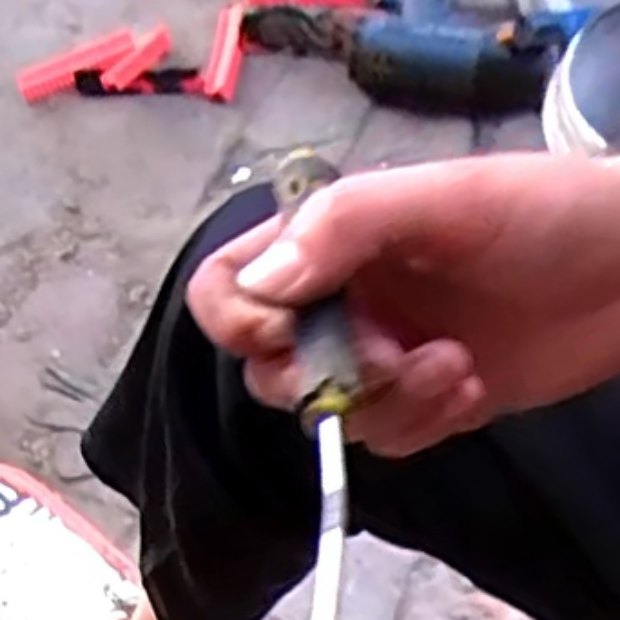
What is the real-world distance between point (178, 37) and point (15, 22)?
0.702ft

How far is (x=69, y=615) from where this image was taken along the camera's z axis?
2.525 feet

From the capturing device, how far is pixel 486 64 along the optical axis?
1.24 m

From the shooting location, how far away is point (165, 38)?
54.67 inches

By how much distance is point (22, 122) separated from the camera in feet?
4.16

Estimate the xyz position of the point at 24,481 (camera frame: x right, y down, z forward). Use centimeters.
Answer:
(-25.4, 15.1, 94.0)

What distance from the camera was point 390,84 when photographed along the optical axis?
1260mm

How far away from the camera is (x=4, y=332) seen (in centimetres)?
107.4

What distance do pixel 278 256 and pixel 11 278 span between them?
3.003ft

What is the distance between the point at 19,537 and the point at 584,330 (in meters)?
0.64

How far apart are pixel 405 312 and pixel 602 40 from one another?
0.75 metres

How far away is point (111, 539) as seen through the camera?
896mm

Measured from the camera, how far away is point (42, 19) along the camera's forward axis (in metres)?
1.43

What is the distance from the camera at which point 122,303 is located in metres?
1.11

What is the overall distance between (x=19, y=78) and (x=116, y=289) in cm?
33.7

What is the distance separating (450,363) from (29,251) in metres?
0.94

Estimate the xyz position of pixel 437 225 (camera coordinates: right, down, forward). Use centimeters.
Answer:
(2.9, -1.9, 26.3)

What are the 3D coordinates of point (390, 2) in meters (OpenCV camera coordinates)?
(0.093, -0.364, 1.379)
